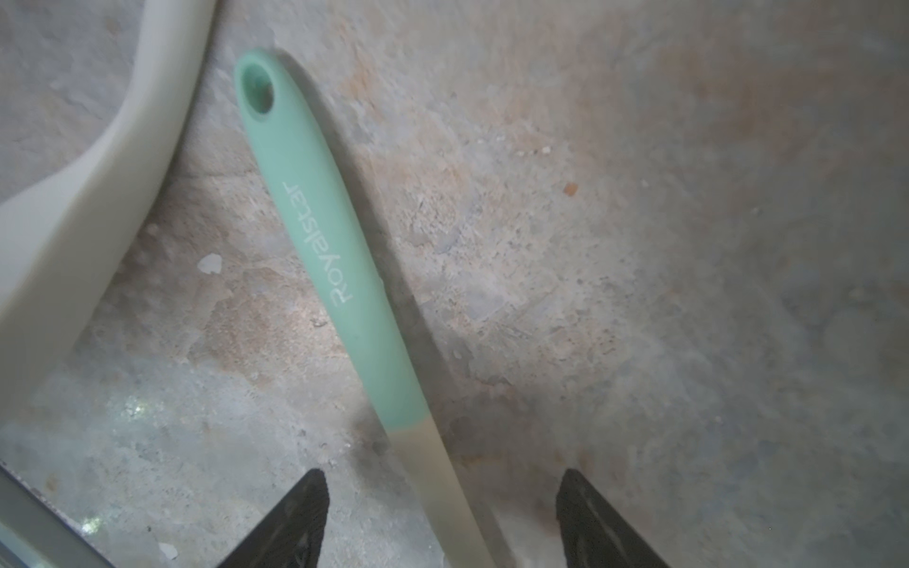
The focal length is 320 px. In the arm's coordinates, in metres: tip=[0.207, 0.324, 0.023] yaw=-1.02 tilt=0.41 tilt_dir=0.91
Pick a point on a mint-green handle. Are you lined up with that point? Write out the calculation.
Mint-green handle: pixel (298, 168)
Spot straight below the gripper: (447, 461)
Error right in the image ≈ -0.041 m
Error up in the image ≈ 0.084 m
Image right, in the arm's axes = (cos(yaw), sin(yaw)) = (cos(-1.02), sin(-1.02)) = (0.523, -0.852)
Image up, in the arm's axes = (-sin(yaw), cos(yaw)) = (0.852, 0.523)
Move = error right * image right + error up * image up = -0.041 * (0.523, -0.852) + 0.084 * (0.852, 0.523) = (0.050, 0.079) m
Goal = tip + move = (0.207, 0.324) + (0.050, 0.079) = (0.257, 0.403) m
Distance to move = sqrt(0.050^2 + 0.079^2) = 0.093 m
Lined up (within 0.02 m)? 0.093 >= 0.02, so no
